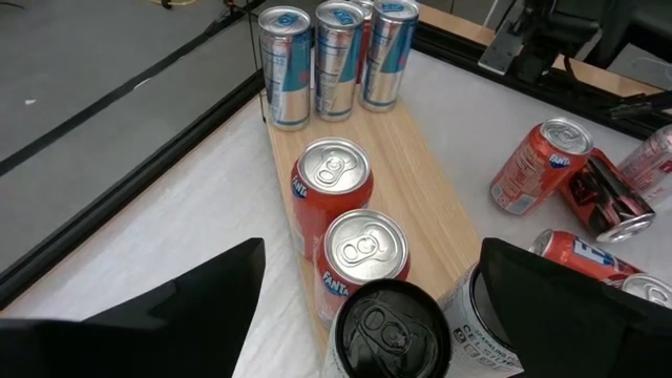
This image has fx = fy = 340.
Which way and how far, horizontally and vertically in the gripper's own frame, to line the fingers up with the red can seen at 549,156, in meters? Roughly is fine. right: 0.21 meters; down: 0.03 meters
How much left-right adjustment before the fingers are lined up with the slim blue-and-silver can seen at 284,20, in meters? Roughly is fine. left: 0.07 meters
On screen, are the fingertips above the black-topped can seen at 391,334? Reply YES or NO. YES
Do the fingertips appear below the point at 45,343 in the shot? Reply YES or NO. NO
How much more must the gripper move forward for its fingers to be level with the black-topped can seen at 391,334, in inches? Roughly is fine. approximately 1 inch
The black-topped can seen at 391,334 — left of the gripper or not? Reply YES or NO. NO
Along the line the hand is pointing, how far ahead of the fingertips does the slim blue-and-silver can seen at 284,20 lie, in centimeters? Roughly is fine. approximately 28 centimeters
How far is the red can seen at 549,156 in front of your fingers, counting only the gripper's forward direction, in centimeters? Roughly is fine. approximately 25 centimeters
